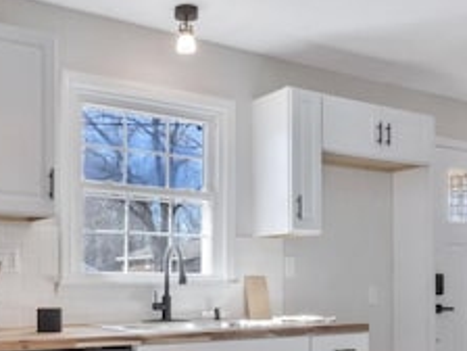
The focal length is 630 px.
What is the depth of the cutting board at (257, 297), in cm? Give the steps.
Opposite edges: (256, 274), (258, 319)
Physical span ≈ 25.4 cm
Span in pixels = sqrt((258 - 256)^2 + (319 - 274)^2) = 45 px
Distance from the camera = focal length * physical span / span in pixels = 630 * 25.4 / 45 = 355.6 cm
